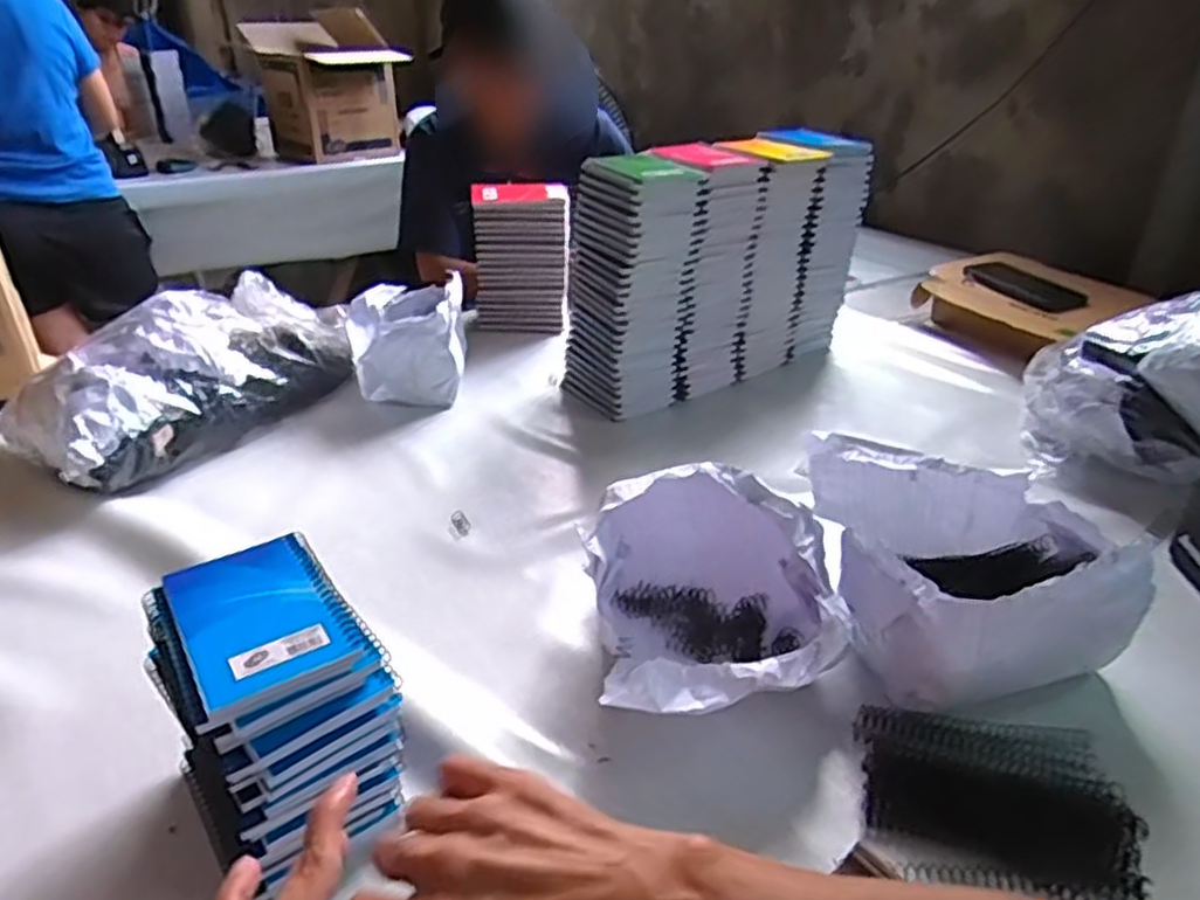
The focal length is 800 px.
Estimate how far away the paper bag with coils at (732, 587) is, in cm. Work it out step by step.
Edge pixels: (596, 604), (845, 604)
True span ≈ 18.7 cm
Apparent span = 845 - 596 = 249 px
Distance from the camera = focal length * true span / apparent span = 800 * 18.7 / 249 = 60.1 cm
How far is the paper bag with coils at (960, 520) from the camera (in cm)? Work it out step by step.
Edge pixels: (839, 583), (1155, 585)
True span ≈ 24.2 cm
Apparent span = sqrt((1155 - 839)^2 + (585 - 583)^2) = 316 px
Distance from the camera = focal length * true span / apparent span = 800 * 24.2 / 316 = 61.3 cm
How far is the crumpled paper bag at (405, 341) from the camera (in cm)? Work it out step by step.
Edge pixels: (452, 275), (451, 406)
True span ≈ 17.3 cm
Apparent span = sqrt((452 - 451)^2 + (406 - 275)^2) = 131 px
Distance from the camera = focal length * true span / apparent span = 800 * 17.3 / 131 = 105.6 cm
